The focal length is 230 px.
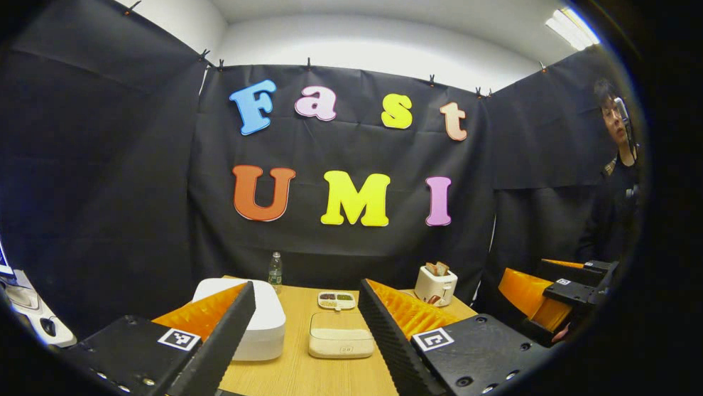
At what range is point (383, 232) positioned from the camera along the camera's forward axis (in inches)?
41.86

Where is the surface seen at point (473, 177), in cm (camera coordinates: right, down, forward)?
(64.6, -10.9, 106.0)

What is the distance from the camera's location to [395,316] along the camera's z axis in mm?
102

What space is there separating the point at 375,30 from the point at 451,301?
205.6 centimetres

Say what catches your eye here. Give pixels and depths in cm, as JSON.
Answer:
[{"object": "closed rice cooker", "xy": [258, 320], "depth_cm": 37.8}]

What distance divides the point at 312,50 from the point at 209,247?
5.197ft

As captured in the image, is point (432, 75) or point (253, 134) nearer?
point (253, 134)

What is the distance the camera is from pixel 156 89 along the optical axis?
0.59m

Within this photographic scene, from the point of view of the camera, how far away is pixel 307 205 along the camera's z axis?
1.02 meters

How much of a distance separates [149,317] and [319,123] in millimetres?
1379

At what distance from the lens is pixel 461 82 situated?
1.10 m

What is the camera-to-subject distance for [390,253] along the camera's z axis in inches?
41.66

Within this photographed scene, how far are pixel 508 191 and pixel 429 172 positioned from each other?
0.45 m

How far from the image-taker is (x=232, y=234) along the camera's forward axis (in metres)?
0.94

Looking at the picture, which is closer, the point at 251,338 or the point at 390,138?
the point at 251,338

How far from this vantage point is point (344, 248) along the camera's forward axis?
1032 millimetres

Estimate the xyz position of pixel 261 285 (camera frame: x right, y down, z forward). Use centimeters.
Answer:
(-23.8, 28.2, 55.1)

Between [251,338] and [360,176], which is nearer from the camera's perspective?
[251,338]
